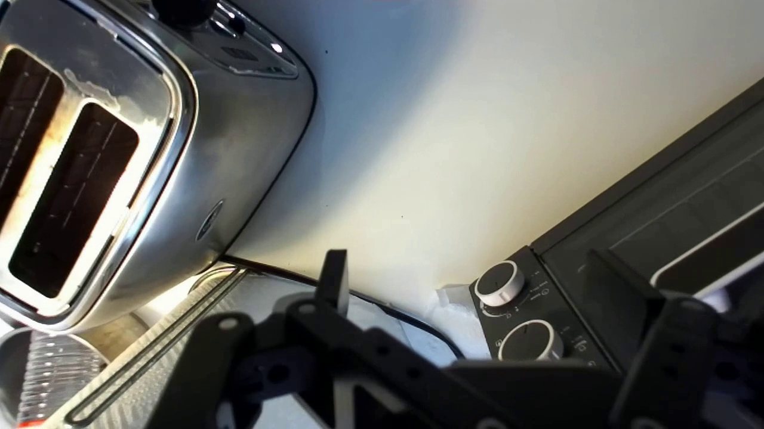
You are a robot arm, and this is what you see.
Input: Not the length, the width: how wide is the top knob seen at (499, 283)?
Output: 3.9 centimetres
